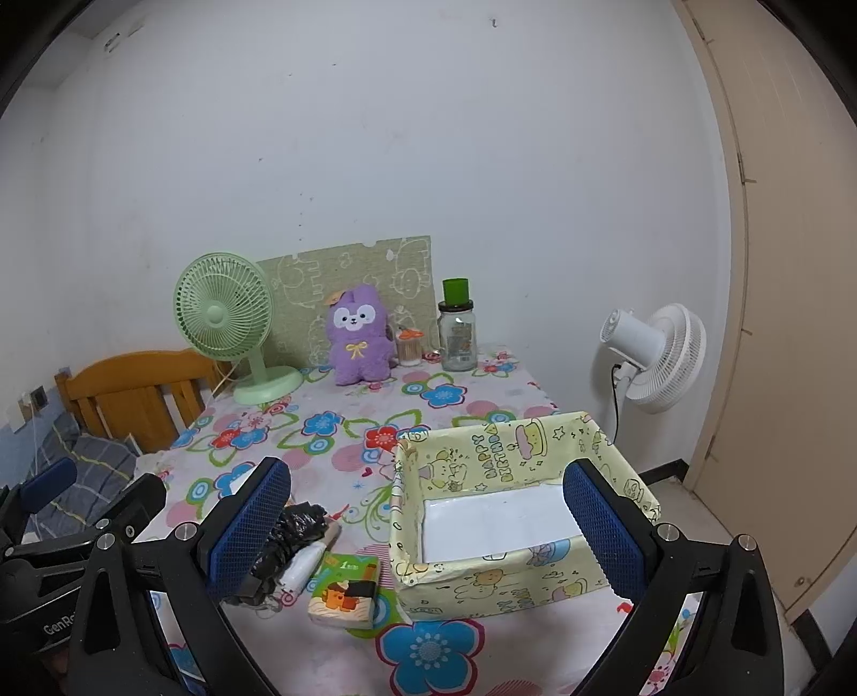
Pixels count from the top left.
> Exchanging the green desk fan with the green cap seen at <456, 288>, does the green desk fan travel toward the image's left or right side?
right
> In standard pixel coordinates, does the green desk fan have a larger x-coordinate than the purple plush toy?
no
